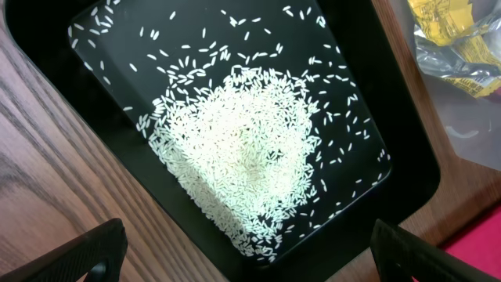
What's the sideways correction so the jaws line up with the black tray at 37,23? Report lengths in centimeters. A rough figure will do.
12 to the left
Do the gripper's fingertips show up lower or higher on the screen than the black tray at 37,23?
lower
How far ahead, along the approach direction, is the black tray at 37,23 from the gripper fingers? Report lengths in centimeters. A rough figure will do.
9
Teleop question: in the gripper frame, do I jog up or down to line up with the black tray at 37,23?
up
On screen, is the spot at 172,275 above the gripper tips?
no
